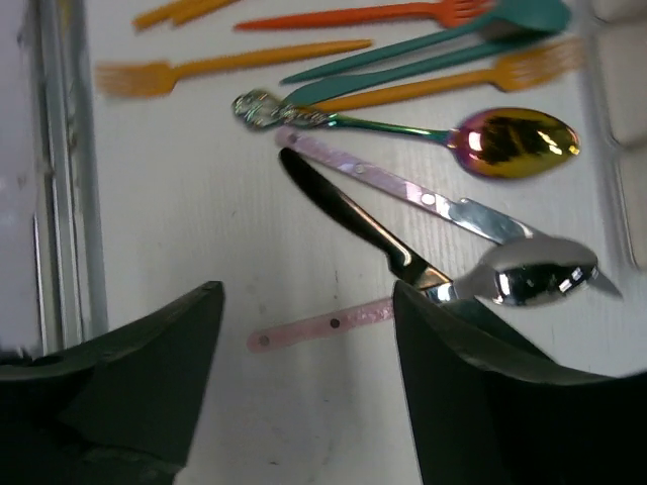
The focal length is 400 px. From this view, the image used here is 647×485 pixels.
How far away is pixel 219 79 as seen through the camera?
26.1cm

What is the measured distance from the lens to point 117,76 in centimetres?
26.0

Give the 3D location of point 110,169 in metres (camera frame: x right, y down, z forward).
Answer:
(-0.144, -0.054, 0.265)

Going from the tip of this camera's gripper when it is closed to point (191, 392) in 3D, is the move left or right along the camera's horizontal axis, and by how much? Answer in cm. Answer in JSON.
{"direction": "left", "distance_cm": 3.3}

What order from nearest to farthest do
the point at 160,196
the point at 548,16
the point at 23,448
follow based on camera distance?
the point at 23,448, the point at 548,16, the point at 160,196

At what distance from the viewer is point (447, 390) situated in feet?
0.278

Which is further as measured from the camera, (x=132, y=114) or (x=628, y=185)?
(x=132, y=114)

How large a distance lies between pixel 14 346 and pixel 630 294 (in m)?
0.400

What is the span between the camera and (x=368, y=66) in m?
0.253

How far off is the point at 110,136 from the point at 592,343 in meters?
0.340

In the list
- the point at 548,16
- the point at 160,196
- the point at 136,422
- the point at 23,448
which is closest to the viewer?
the point at 23,448

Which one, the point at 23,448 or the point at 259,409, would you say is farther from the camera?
the point at 259,409

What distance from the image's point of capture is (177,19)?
259 millimetres

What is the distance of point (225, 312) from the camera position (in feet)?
0.851

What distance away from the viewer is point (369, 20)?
0.254m

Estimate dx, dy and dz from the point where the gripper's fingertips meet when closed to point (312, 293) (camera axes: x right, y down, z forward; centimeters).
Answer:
(-0.1, 1.2, 10.6)

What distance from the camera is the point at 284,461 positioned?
256mm

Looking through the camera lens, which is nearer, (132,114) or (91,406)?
(91,406)

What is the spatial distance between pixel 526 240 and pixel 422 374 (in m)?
0.171

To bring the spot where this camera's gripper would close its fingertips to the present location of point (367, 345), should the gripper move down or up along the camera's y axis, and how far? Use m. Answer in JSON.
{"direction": "down", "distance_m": 0.045}

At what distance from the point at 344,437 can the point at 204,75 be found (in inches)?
9.99

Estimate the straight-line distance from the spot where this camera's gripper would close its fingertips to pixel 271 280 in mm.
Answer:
112

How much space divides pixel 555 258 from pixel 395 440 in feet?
0.485

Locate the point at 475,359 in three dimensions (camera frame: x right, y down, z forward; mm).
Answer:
(30, 22, 78)

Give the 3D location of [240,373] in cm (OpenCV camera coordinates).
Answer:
(-5.5, 8.2, 25.8)

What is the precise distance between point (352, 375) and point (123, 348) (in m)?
0.189

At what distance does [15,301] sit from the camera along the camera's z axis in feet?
0.865
